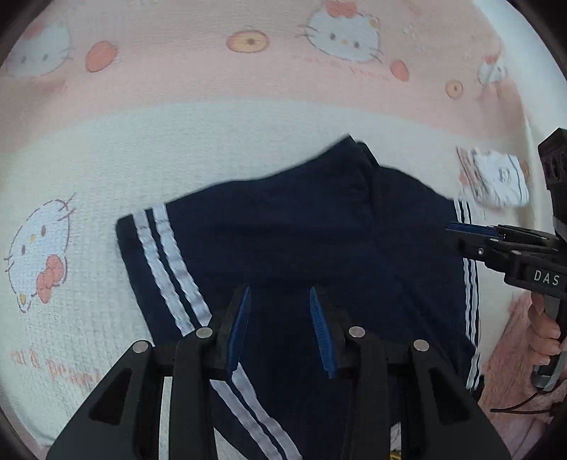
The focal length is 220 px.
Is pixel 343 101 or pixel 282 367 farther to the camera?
pixel 343 101

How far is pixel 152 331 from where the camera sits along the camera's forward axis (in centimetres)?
12.2

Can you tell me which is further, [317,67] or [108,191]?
[317,67]

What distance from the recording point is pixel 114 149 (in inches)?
6.24

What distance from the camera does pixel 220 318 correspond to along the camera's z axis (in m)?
0.087

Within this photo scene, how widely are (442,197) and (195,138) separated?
30.1cm

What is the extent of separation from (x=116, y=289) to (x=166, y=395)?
8.5cm

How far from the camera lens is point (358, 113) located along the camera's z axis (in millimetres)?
244

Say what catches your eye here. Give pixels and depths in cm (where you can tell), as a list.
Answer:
- navy shorts (319,230): 17.2 cm
- fluffy pink sleeve (514,361)

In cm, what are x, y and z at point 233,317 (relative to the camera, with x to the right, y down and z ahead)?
(-2.0, 3.5, 8.8)

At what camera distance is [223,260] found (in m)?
0.150

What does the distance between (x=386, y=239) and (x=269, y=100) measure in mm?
196

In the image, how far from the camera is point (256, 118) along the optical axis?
0.665 ft

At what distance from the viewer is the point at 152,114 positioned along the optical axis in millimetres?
180

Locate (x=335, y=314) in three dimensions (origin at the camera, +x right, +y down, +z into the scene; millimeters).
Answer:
(24, 34, 91)

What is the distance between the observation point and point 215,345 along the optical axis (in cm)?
7.3

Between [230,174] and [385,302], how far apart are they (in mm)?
171
